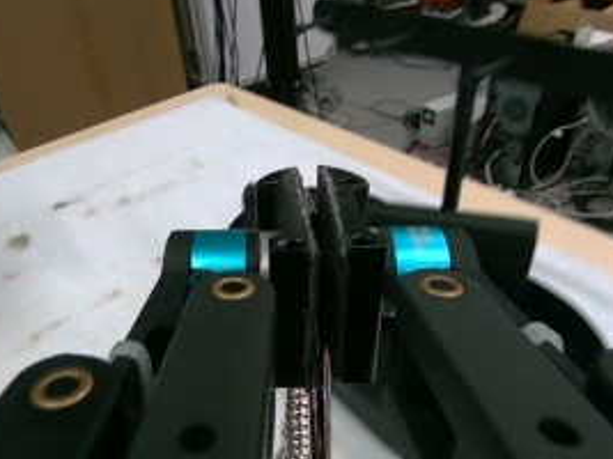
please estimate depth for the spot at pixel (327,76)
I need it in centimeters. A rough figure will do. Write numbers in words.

two hundred sixty-one centimetres

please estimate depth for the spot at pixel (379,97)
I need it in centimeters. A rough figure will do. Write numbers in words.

two hundred thirty-four centimetres

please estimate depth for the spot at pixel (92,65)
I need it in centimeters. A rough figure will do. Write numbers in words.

one hundred eighty-two centimetres

